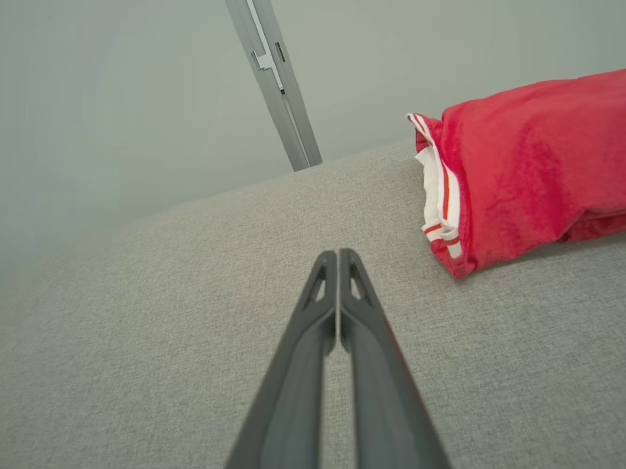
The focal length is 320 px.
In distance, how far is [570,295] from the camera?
0.183 m

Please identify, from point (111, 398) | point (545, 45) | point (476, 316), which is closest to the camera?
point (476, 316)

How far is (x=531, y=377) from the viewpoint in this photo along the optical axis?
0.158 meters

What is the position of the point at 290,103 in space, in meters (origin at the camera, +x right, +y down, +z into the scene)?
(-0.047, -0.282, 0.687)

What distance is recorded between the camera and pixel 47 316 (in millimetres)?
346

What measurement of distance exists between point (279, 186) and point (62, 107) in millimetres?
595

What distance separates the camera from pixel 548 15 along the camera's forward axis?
569 mm

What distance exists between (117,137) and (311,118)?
43.8cm

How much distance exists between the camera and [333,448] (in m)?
0.164

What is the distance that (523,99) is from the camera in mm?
246

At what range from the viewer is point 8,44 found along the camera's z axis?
606mm

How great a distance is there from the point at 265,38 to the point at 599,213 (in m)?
0.623

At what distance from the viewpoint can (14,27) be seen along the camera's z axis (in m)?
0.589

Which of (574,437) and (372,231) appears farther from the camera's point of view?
(372,231)

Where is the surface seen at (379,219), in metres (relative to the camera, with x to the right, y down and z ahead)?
(0.061, -0.013, 0.289)

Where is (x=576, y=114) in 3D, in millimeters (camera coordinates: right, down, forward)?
(182, -83, 206)

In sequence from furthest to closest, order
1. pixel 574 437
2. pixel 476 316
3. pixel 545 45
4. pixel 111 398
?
1. pixel 545 45
2. pixel 111 398
3. pixel 476 316
4. pixel 574 437

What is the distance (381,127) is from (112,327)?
24.75 inches

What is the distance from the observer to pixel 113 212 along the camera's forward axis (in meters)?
0.841

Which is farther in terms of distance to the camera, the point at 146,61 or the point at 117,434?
the point at 146,61

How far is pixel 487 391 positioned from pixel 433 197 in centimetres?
14.5

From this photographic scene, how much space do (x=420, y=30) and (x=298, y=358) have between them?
27.93 inches

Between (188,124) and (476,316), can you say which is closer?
(476,316)
